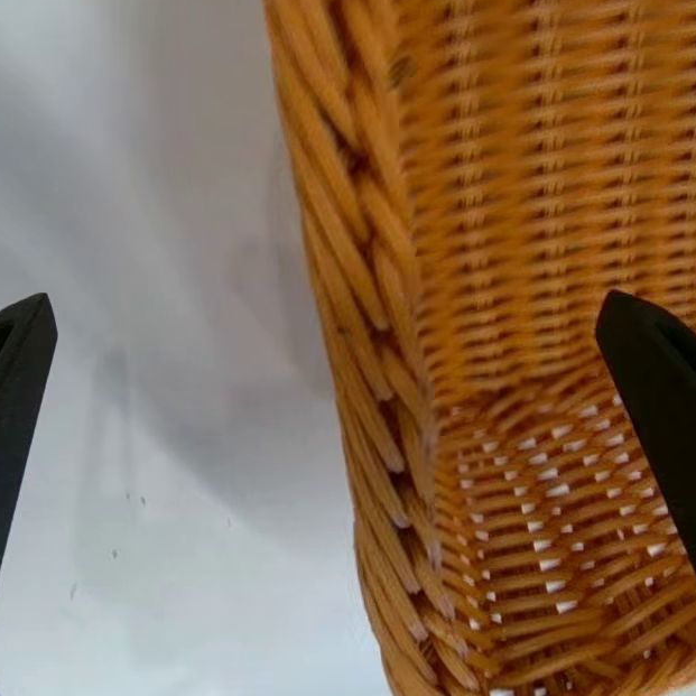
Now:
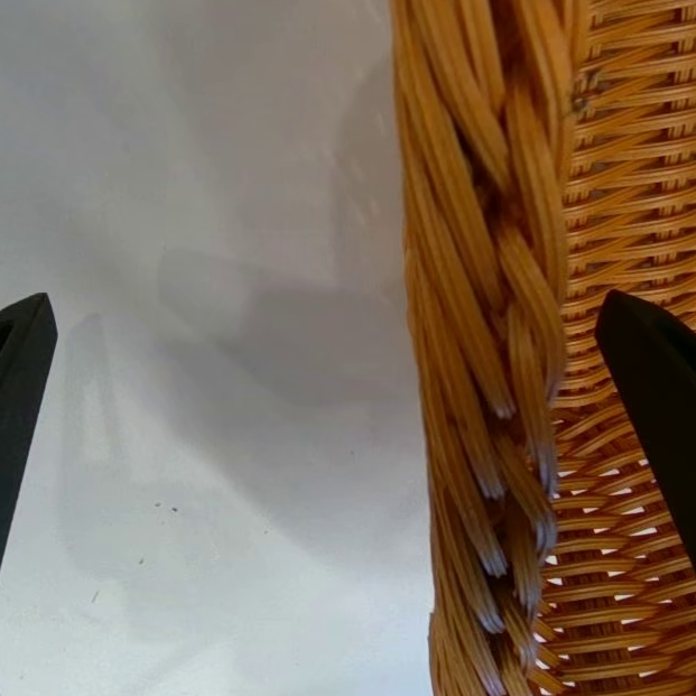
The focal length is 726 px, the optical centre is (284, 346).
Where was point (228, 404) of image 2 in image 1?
[197, 421]
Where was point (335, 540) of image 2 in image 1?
[298, 541]
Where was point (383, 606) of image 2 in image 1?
[346, 602]
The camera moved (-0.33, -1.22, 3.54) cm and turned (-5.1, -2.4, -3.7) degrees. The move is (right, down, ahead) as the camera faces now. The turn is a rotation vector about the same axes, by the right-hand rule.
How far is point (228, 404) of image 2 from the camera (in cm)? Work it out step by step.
In image 1: (197, 421)
Lens distortion: small
Without the rotation = (197, 421) rotated by (5.1, 2.4, 3.7) degrees = (226, 351)
Parallax in y = 351 - 404 = -53 px
Pixels from centre = 351 - 346 = 5 px
Depth = (focal length · move down - pixels from centre · move ahead) / parallax = (726 · (-1.22) - 5 · 3.54) / (-53) = (-885.72 - 17.7) / (-53) = -903.42 / (-53) = 17.0 cm
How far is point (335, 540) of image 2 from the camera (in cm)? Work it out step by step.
In image 1: (298, 541)
Lens distortion: small
Without the rotation = (298, 541) rotated by (5.1, 2.4, 3.7) degrees = (318, 475)
Parallax in y = 475 - 540 = -65 px
Pixels from centre = 475 - 346 = 129 px
Depth = (focal length · move down - pixels from centre · move ahead) / parallax = (726 · (-1.22) - 129 · 3.54) / (-65) = (-885.72 - 456.66) / (-65) = -1342.38 / (-65) = 20.7 cm
